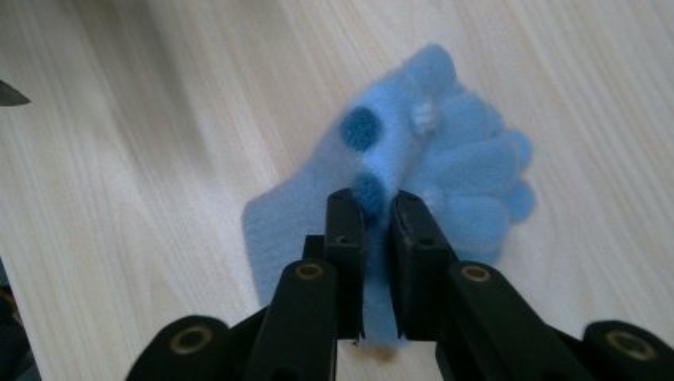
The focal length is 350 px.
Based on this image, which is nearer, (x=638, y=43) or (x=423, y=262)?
(x=423, y=262)

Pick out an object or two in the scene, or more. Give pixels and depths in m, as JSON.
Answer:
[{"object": "blue glove", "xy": [429, 159], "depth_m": 0.104}]

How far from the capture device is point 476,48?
17.3 cm

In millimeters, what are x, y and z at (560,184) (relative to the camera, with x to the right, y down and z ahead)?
(106, -3, 163)

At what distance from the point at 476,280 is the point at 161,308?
15.6 centimetres

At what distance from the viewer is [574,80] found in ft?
0.551

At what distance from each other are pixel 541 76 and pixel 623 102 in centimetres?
4.0

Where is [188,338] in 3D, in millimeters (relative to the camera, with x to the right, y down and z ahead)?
(-22, 22, 51)

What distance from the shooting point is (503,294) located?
2.41 inches

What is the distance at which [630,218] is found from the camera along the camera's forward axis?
159 millimetres

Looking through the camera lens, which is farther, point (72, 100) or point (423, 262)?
point (72, 100)

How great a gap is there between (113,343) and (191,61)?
0.480ft

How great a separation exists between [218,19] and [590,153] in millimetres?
198

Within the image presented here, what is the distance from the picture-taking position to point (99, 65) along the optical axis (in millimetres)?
183

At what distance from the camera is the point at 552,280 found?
15.8 cm

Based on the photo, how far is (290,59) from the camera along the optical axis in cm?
17.7

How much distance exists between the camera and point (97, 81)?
182mm
